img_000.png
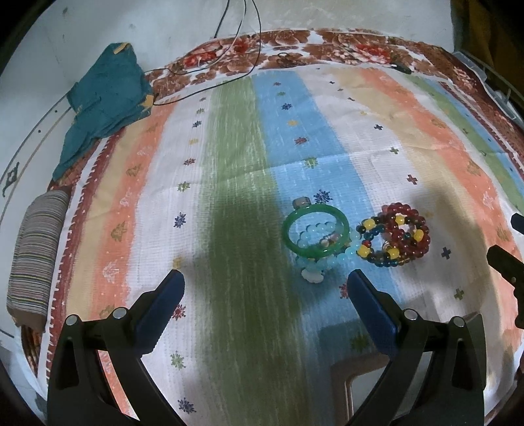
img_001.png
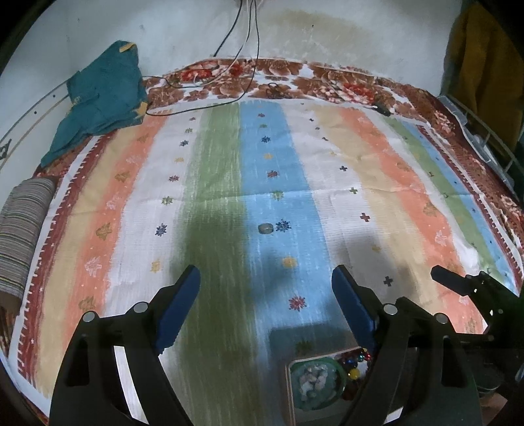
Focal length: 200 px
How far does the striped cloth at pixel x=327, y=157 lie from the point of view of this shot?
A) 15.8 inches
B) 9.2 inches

A

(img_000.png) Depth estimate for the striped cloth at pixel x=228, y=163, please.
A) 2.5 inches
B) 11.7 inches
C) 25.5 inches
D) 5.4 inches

B

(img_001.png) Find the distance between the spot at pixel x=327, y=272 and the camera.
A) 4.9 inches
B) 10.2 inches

B

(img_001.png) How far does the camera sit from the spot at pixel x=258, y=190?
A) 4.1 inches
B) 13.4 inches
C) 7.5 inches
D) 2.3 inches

B

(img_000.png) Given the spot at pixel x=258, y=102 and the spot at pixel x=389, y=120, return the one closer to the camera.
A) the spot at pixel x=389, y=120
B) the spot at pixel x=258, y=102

A

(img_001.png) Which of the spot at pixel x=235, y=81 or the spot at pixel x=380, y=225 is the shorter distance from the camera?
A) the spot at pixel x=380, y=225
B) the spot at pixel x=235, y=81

A

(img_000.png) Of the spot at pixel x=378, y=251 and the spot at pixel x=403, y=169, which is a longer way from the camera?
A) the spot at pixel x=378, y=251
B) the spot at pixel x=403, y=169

B

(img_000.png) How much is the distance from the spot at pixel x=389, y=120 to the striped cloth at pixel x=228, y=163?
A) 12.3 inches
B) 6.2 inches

A

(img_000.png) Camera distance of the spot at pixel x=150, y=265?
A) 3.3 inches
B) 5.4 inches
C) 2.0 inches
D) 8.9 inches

D

